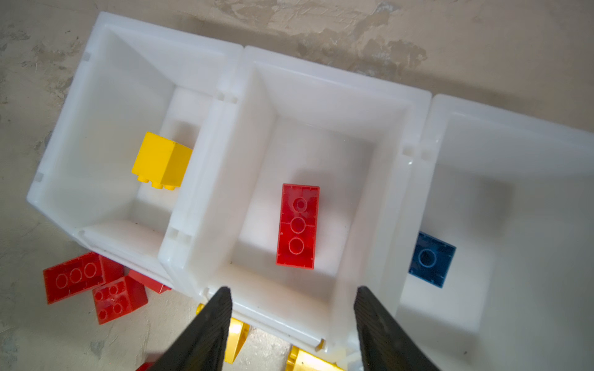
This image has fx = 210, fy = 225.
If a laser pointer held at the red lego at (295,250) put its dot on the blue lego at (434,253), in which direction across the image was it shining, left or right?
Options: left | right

right

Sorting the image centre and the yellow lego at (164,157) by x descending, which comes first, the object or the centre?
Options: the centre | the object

the centre

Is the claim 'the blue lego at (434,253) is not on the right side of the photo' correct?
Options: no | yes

no

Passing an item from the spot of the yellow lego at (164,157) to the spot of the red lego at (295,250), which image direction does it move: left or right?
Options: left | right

right

